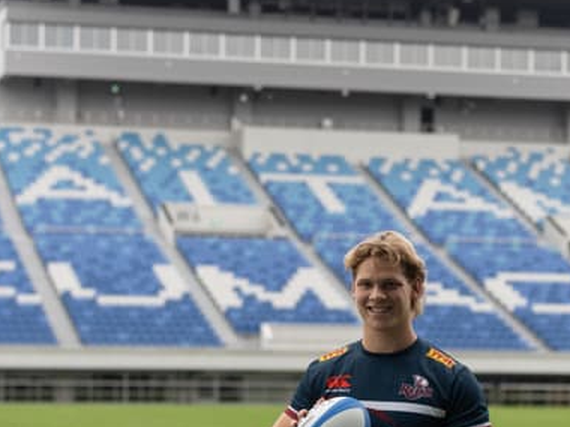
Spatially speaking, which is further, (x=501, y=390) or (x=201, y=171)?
(x=201, y=171)

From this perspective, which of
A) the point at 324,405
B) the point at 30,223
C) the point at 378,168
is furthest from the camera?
the point at 378,168

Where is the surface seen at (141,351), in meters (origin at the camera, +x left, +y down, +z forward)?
(3.73, 3.59, 40.51)

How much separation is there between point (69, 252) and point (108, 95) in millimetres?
13969

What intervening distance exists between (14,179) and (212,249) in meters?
8.33

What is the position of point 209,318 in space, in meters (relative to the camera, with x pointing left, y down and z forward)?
(2.11, 2.93, 43.36)

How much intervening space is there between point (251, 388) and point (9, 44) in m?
19.1

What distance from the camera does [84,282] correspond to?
44.6 meters

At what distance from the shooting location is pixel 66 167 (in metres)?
53.8

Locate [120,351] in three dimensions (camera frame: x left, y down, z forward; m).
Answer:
(4.25, 3.57, 40.34)

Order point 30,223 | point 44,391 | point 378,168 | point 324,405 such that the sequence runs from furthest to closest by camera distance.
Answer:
point 378,168 → point 30,223 → point 44,391 → point 324,405

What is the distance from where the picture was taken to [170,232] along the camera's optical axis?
49132 mm

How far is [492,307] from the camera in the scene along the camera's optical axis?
45838mm

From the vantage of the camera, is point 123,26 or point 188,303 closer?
point 188,303

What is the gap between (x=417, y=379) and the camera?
5202mm

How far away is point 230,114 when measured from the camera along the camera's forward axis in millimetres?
59815

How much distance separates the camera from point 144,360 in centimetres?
4053

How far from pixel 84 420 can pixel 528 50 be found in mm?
33420

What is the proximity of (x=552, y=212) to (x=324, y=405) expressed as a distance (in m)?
50.0

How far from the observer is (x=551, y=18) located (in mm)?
62675

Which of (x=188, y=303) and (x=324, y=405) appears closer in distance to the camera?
(x=324, y=405)

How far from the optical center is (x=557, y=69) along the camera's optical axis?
197ft

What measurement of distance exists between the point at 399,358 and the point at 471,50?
180 ft
